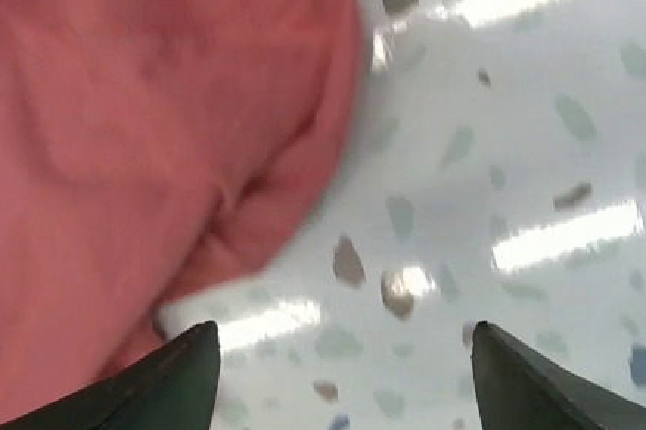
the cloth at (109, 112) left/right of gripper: left
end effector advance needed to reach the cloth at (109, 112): 10.5 cm
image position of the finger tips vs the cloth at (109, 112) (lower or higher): lower
